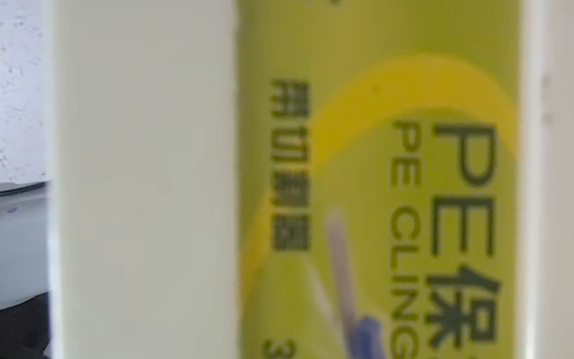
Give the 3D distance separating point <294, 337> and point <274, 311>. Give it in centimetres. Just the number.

0.4

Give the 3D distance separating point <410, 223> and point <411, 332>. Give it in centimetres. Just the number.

1.2

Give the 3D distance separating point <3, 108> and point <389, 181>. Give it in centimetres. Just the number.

68.4

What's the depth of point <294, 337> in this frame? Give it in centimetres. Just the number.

5.5

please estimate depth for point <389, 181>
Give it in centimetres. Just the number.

5.3

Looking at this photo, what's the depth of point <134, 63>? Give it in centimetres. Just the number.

6.0

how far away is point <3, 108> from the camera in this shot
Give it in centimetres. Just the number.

66.0

